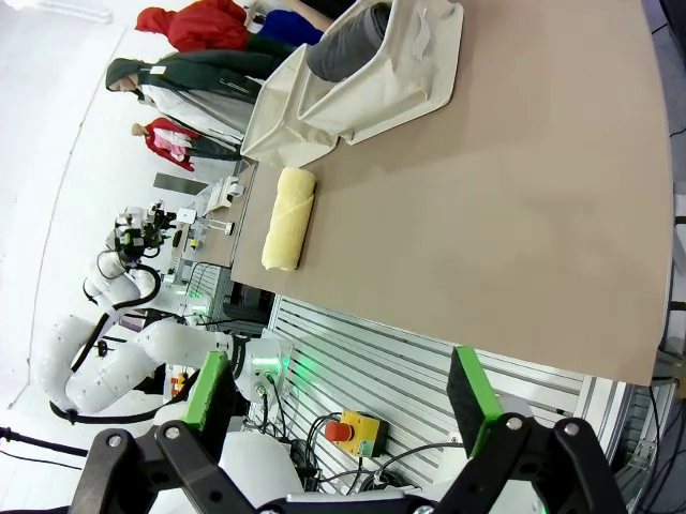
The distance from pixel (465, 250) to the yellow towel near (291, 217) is 17.1 inches.
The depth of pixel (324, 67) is 24.5 inches.
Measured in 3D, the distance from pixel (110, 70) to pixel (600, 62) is 92.8 inches.
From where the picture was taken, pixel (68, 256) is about 148.0 inches away.
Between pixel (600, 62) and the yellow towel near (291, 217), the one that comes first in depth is pixel (600, 62).
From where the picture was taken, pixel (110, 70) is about 69.6 inches away.
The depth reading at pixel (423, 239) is 19.7 inches.
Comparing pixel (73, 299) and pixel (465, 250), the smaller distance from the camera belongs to pixel (465, 250).
